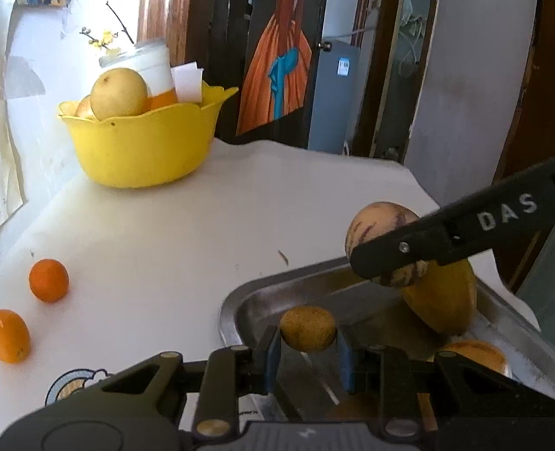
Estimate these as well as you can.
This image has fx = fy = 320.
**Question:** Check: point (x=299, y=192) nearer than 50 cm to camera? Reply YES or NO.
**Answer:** YES

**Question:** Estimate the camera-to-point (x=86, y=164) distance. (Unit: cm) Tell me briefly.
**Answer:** Somewhere near 30.4 cm.

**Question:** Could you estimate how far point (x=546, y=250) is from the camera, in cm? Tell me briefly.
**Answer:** 59.0 cm from the camera.

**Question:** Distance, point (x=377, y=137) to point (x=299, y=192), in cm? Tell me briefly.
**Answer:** Looks like 209.1 cm.

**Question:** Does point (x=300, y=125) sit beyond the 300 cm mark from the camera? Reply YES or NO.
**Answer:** NO

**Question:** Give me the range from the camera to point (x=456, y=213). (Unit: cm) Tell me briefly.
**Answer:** Around 9.4 cm.

